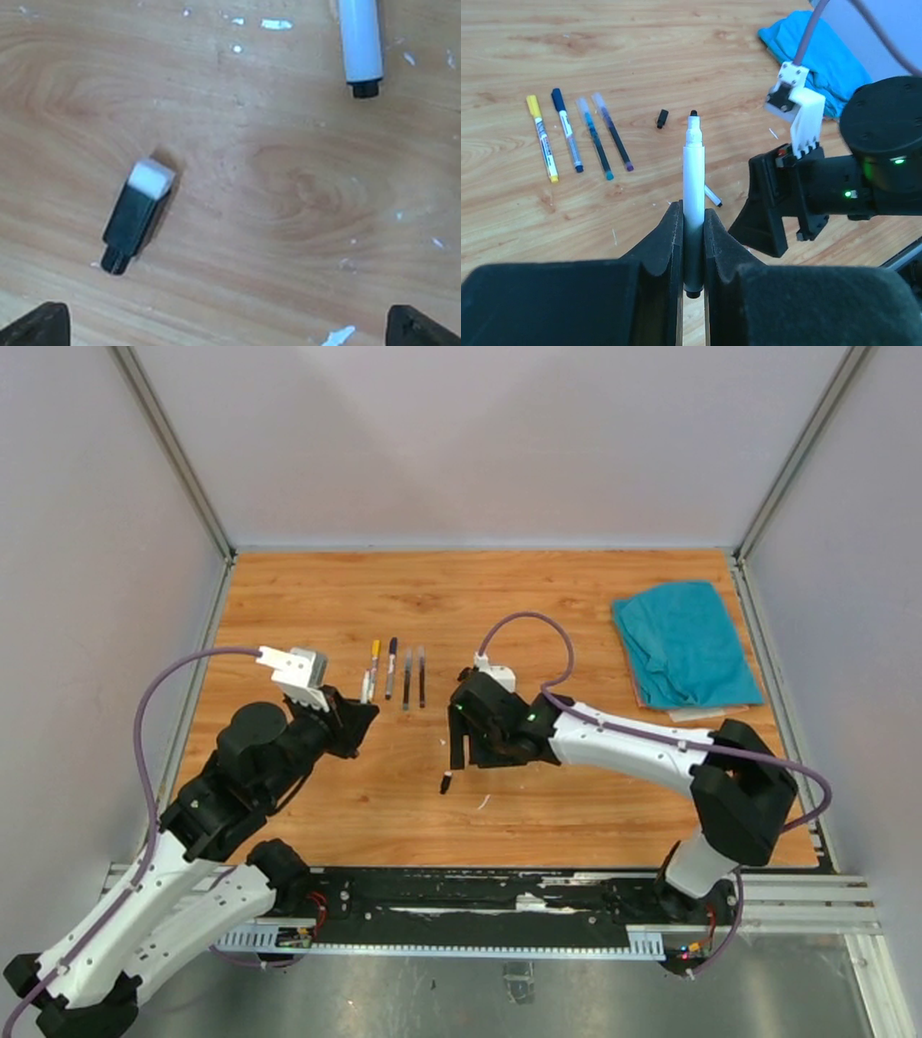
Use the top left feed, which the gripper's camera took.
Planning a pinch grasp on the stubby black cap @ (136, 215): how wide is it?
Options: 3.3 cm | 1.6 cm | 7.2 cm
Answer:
1.6 cm
